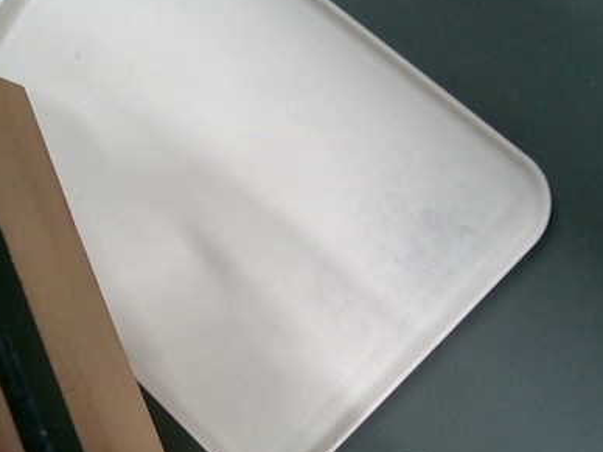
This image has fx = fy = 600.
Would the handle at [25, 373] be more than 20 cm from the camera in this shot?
No

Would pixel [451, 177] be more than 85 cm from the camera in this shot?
No

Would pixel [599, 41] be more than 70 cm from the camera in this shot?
No

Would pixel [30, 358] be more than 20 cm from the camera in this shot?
No

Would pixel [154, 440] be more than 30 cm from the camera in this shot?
No

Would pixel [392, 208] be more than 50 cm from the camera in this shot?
No

